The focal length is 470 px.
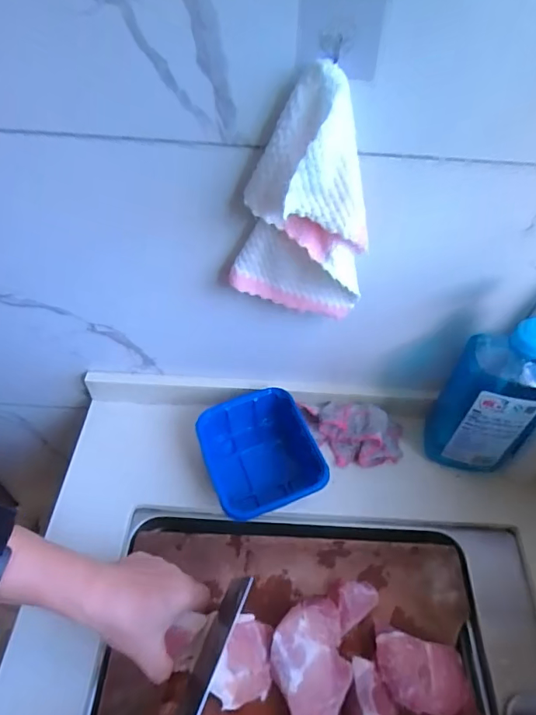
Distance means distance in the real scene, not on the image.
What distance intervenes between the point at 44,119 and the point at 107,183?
66 millimetres

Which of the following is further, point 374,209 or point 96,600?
point 374,209

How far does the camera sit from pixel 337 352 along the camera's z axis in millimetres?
582

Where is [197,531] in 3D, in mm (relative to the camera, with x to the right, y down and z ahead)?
(-82, 205, 552)

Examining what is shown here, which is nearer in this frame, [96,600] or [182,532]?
[96,600]

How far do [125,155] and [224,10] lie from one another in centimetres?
13.2

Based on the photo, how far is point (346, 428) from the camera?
596mm

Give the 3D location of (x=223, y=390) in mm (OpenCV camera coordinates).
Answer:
(-58, 43, 617)

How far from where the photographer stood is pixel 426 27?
1.022 ft

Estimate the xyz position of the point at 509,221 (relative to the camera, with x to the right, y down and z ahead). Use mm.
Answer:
(220, -124, 429)

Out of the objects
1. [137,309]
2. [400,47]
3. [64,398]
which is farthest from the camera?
[64,398]

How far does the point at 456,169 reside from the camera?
15.68 inches

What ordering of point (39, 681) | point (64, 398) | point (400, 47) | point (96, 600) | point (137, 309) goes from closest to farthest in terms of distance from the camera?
1. point (400, 47)
2. point (96, 600)
3. point (39, 681)
4. point (137, 309)
5. point (64, 398)

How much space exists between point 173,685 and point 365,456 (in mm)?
315

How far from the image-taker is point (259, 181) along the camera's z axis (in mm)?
371

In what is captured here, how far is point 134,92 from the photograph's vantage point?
0.361 metres

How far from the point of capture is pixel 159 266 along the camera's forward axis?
49.7cm

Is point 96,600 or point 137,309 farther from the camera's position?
point 137,309

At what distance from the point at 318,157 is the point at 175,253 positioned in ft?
0.650

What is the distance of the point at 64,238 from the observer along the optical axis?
1.568 ft

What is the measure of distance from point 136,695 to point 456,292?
0.509 metres

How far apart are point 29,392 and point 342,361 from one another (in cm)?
44.0

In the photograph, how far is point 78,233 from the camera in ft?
1.553
